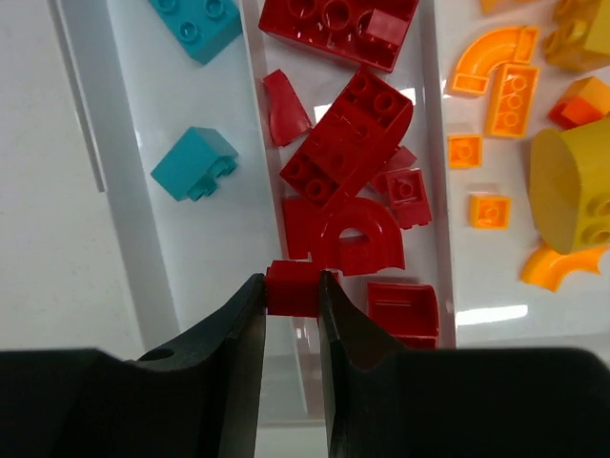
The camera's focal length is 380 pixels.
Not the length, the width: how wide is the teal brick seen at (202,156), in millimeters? 39
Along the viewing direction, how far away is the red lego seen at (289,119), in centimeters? 18.1
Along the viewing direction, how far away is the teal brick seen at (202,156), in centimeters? 17.5
